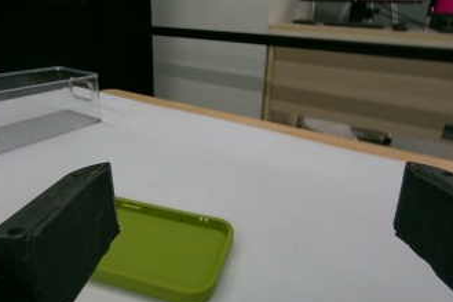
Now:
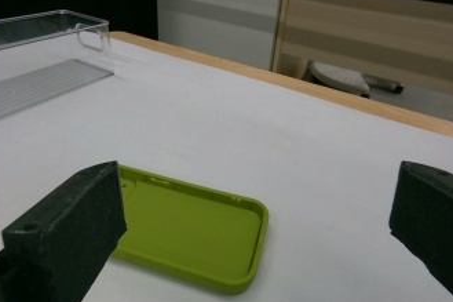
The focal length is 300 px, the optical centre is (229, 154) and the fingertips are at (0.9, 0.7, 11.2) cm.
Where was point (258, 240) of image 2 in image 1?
[221, 254]
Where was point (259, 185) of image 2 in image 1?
[229, 209]
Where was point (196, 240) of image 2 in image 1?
[159, 257]
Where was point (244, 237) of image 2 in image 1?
[208, 253]
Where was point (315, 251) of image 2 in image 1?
[281, 265]
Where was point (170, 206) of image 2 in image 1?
[138, 227]
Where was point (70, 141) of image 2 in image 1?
[51, 176]
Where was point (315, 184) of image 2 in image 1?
[285, 207]
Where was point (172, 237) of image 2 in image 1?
[137, 255]
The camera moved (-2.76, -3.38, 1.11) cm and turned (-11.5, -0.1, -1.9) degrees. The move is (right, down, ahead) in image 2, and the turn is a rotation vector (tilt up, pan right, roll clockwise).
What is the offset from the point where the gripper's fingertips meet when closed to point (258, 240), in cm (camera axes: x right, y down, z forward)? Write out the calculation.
Same point in image 1: (221, 254)
Lens distortion: small
With the camera's turn undone = (221, 254) rotated by (11.5, 0.1, 1.9) degrees = (220, 190)
Parallax in y = 190 - 240 = -50 px
Pixels from centre = 190 - 154 = 36 px
Depth = (focal length * move down - pixels from centre * move ahead) / parallax = (300 * (-3.38) - 36 * 1.11) / (-50) = (-1014 - 39.96) / (-50) = -1053.96 / (-50) = 21.1 cm
Right of the camera = (x - centre x) * depth / focal length = (258 - 229) * 21.1 / 300 = 2.0 cm
Down from the camera = (y - centre y) * depth / focal length = (240 - 154) * 21.1 / 300 = 6.0 cm
From the fingertips = (right, down, depth) - fingertips = (2.0, 6.0, 21.1) - (0.9, 0.7, 11.2) = (1.1, 5.3, 9.9) cm
Between the fingers? no
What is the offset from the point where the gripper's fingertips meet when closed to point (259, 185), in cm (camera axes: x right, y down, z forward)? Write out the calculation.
Same point in image 1: (229, 209)
Lens distortion: small
With the camera's turn undone = (229, 209) rotated by (11.5, 0.1, 1.9) degrees = (229, 148)
Parallax in y = 148 - 185 = -37 px
Pixels from centre = 148 - 154 = -6 px
Depth = (focal length * move down - pixels from centre * move ahead) / parallax = (300 * (-3.38) - (-6) * 1.11) / (-37) = (-1014 - (-6.66)) / (-37) = -1007.34 / (-37) = 27.2 cm
Right of the camera = (x - centre x) * depth / focal length = (259 - 229) * 27.2 / 300 = 2.7 cm
Down from the camera = (y - centre y) * depth / focal length = (185 - 154) * 27.2 / 300 = 2.8 cm
From the fingertips = (right, down, depth) - fingertips = (2.7, 2.8, 27.2) - (0.9, 0.7, 11.2) = (1.8, 2.1, 16.0) cm
Between the fingers? no
